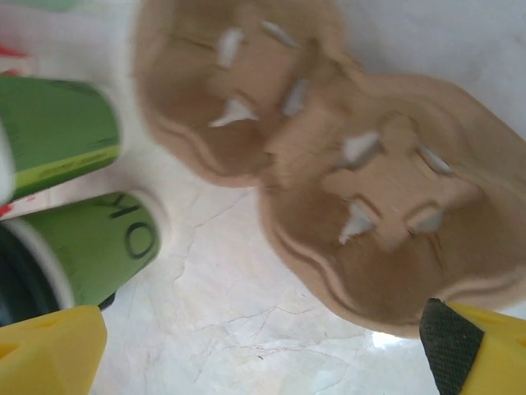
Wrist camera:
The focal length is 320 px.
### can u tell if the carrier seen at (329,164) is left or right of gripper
I'd say right.

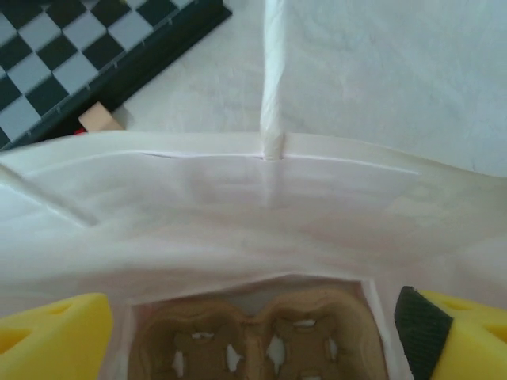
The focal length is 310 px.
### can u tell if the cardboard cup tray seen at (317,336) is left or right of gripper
I'd say right.

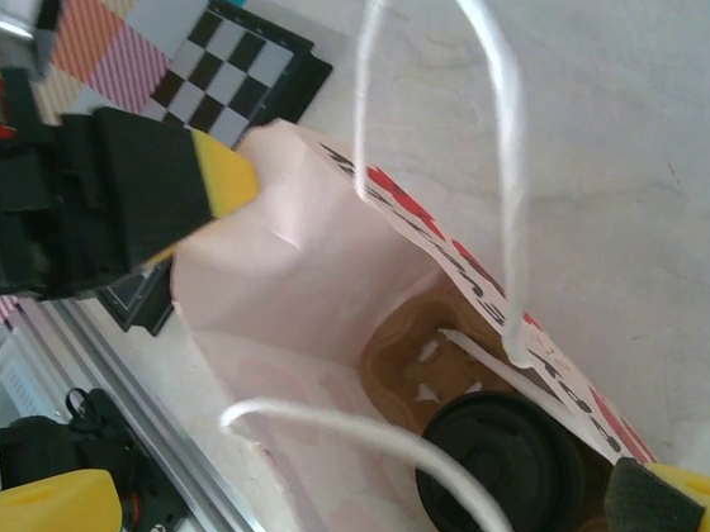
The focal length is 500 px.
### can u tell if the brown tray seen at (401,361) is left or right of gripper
I'd say right.

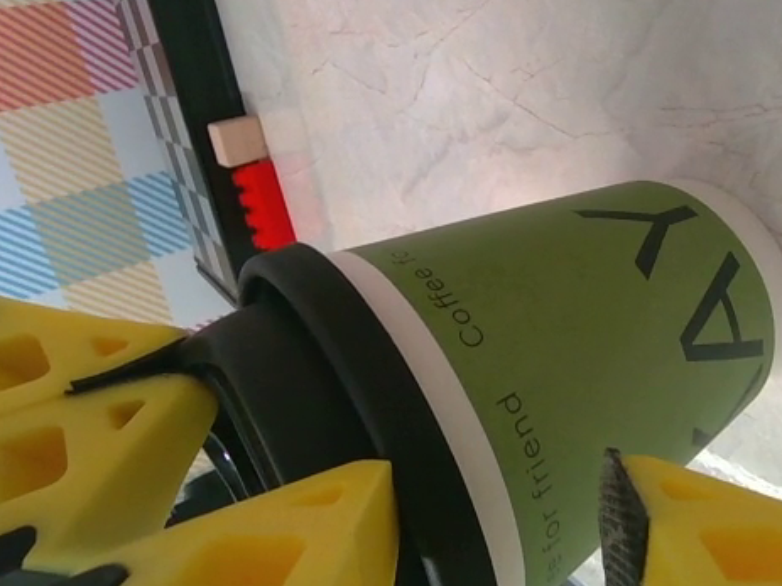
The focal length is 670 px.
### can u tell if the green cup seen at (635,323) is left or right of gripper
I'd say right.

